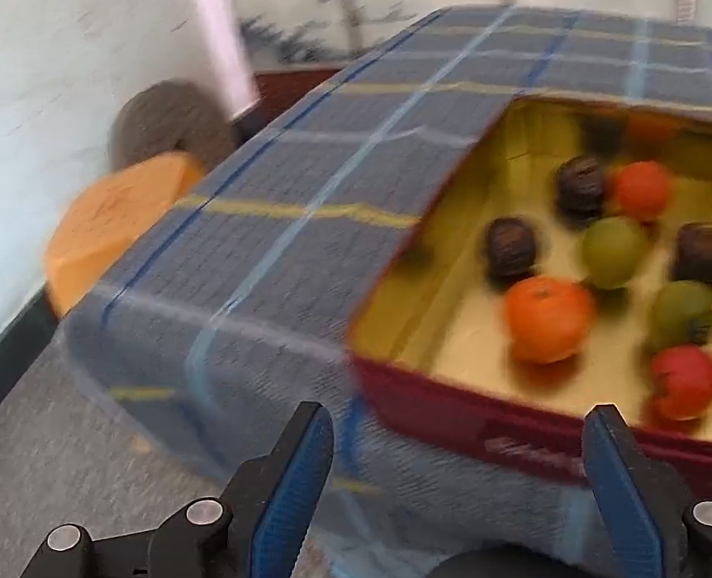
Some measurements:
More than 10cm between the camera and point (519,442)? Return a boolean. True
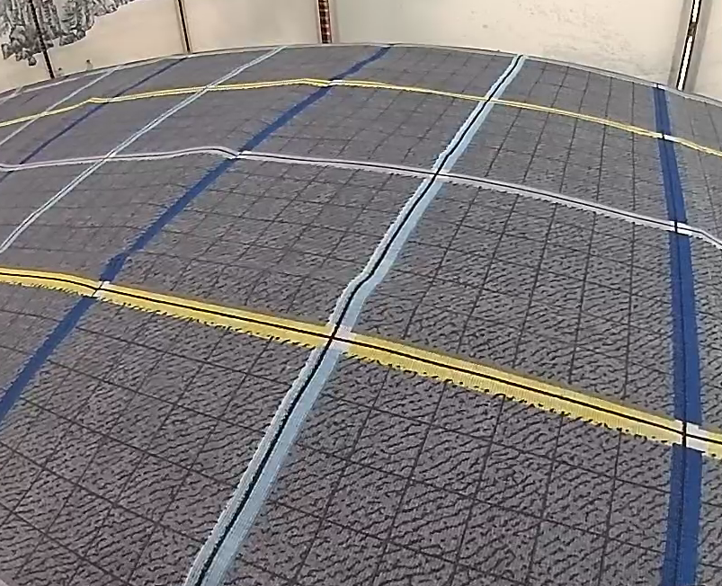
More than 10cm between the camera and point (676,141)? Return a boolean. True
